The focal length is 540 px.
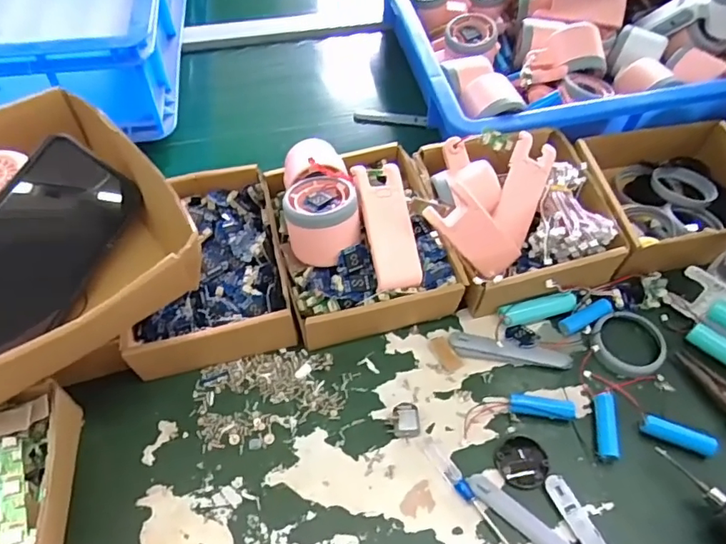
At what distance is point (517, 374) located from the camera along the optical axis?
440 mm

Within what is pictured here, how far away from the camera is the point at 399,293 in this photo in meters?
0.43

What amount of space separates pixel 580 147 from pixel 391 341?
262 mm

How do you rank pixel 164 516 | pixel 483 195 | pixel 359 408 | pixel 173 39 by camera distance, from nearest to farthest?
pixel 164 516 < pixel 359 408 < pixel 483 195 < pixel 173 39

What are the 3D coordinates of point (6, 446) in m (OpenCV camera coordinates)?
(-0.237, 0.116, 0.359)

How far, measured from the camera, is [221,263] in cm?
46.9

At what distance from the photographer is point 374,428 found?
1.360 feet

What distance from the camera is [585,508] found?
14.85 inches

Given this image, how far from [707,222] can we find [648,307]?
11.7 cm

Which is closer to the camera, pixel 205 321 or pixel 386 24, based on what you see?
pixel 205 321

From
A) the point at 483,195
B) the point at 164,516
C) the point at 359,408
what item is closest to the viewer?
the point at 164,516

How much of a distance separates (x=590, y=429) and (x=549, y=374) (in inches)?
1.98

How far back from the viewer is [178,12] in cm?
70.8

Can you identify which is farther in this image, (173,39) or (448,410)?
(173,39)

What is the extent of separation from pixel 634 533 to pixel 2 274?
0.47 m

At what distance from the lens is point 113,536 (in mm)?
369

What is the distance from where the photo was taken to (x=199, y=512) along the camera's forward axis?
0.38m

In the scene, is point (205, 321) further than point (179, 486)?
Yes

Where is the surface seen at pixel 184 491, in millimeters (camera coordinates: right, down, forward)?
(-128, 157, 387)

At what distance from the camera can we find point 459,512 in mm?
378

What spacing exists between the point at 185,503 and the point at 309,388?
0.12 m

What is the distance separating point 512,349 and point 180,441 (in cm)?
27.2

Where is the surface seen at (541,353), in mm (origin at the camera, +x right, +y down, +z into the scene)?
(147, 67, 443)
